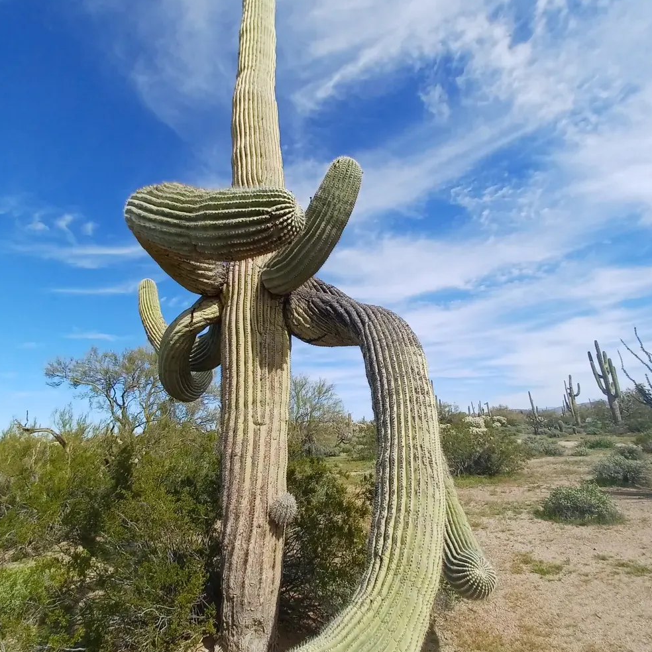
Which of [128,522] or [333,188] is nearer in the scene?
[333,188]

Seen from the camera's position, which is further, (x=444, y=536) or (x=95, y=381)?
(x=95, y=381)

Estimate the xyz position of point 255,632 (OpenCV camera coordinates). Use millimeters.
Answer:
(-463, 1991, 3242)

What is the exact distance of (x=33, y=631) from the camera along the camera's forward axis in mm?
3303

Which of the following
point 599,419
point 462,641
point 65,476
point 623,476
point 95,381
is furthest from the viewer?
point 599,419

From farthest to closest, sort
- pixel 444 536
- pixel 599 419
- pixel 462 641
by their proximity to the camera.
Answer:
pixel 599 419, pixel 462 641, pixel 444 536

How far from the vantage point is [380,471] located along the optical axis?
2.50m

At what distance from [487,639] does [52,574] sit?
3483 millimetres

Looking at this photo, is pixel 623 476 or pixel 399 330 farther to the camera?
pixel 623 476

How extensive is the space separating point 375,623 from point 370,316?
1596 mm

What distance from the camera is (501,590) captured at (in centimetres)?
493

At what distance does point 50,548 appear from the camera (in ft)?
16.2

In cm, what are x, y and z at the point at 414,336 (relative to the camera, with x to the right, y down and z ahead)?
(49, 6, 282)

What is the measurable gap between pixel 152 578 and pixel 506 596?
3349 mm

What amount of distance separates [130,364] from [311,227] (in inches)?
567

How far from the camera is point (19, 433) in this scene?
10.0 metres

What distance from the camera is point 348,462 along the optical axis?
1275 cm

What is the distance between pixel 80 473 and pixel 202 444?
130 centimetres

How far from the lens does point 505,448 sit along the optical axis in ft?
40.1

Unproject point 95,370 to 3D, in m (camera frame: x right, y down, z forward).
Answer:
(-7.67, 1.48, 16.24)

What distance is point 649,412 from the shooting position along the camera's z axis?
59.0 feet

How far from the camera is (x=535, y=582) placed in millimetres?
5174

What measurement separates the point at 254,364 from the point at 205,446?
2485 mm
